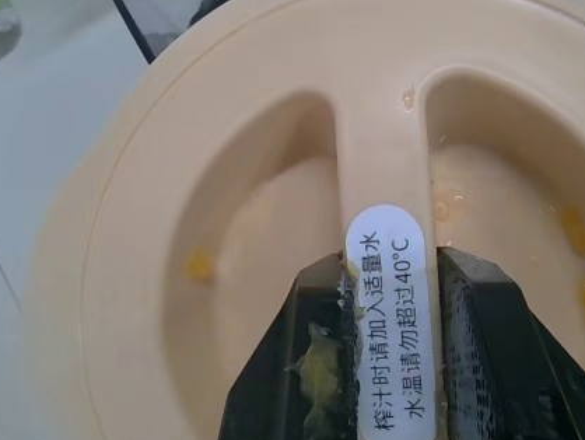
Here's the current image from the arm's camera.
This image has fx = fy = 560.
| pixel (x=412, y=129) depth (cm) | 10.4 |
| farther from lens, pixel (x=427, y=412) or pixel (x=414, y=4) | pixel (x=414, y=4) |
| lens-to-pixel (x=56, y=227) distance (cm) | 11.6 |
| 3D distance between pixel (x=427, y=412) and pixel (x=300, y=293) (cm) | 3.1 |
